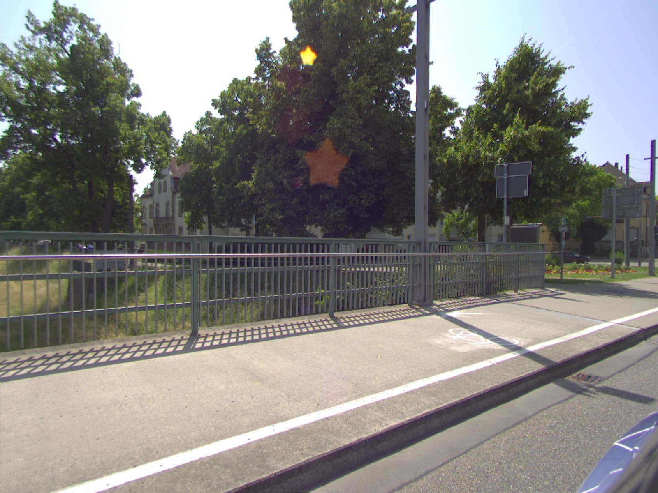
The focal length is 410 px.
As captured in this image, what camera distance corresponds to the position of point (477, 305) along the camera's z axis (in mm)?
8624

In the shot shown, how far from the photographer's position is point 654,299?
35.3ft

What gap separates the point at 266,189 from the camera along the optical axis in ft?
58.1

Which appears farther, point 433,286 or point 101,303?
point 101,303

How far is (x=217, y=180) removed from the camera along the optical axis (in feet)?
99.6

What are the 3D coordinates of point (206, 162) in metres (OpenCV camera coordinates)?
(-9.55, -6.34, 31.11)

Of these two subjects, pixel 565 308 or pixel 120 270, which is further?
pixel 120 270

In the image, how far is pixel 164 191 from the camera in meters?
58.0

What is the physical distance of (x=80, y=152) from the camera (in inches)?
1094

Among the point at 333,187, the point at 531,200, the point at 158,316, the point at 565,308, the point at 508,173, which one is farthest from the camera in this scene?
the point at 158,316

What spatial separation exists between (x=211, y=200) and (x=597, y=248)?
59.9 metres

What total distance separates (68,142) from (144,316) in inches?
714

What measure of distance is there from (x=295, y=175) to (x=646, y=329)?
53.1 ft

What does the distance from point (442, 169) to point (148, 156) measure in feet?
80.6

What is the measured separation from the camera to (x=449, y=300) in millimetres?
9150

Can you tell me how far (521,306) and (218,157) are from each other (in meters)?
22.8

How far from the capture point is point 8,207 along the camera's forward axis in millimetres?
74248

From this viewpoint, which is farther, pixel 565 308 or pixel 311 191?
pixel 311 191

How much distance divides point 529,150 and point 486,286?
8.53 metres

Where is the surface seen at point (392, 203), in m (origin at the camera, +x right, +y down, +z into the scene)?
(2.97, -1.97, 19.62)

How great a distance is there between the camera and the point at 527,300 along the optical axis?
9672 millimetres

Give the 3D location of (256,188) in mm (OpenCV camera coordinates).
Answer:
(-3161, -2424, 17579)

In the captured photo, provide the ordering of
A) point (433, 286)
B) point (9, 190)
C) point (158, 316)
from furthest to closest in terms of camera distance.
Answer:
point (9, 190) > point (158, 316) > point (433, 286)
